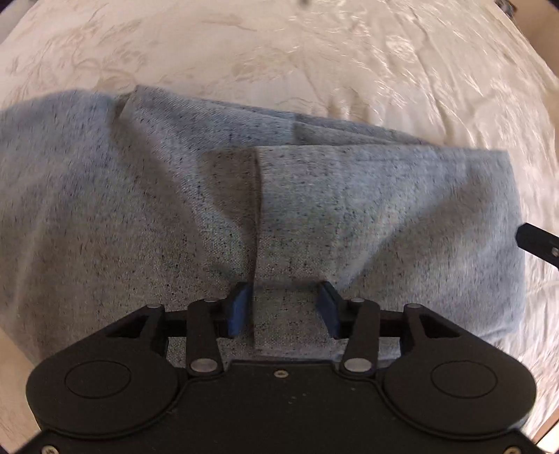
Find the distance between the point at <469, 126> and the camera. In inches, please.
8.3 inches

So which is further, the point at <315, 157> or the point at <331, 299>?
The point at <315, 157>

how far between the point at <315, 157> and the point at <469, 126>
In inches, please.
7.9 inches

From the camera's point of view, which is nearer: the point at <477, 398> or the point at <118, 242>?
The point at <477, 398>

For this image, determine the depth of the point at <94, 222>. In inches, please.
5.1 inches

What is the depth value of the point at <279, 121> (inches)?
6.3 inches

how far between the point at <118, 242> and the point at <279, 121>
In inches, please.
5.0 inches

